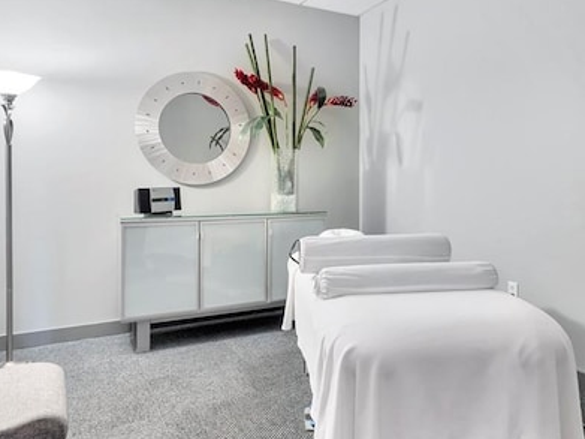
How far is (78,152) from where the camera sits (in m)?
3.17

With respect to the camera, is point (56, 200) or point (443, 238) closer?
point (443, 238)

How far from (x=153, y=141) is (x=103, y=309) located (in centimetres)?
118

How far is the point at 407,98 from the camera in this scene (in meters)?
3.33

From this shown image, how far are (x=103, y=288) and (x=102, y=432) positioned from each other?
1.35m

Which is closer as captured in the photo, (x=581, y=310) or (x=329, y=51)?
(x=581, y=310)

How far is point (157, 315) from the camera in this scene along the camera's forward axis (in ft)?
9.85

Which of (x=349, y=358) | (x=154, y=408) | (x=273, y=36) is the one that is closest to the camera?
(x=349, y=358)

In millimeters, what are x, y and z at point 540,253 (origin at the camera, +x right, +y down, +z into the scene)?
(1351, 187, 2368)

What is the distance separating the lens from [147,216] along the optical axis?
120 inches

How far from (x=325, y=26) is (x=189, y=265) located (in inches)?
88.3

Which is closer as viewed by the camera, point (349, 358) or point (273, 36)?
point (349, 358)

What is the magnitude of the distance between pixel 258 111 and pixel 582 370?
2.71 metres

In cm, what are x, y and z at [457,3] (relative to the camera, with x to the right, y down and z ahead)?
(108, -142, 283)

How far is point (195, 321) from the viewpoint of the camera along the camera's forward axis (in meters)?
3.46

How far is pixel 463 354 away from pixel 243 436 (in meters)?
1.15

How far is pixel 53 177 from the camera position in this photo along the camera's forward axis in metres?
3.13

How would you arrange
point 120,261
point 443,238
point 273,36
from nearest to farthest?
point 443,238, point 120,261, point 273,36

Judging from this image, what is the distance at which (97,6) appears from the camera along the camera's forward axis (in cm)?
314

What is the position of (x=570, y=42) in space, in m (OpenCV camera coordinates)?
(1.41, -0.89, 2.12)

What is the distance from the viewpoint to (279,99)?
3606 mm

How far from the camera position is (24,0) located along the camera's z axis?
2982mm

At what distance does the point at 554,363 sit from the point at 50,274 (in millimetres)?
2979
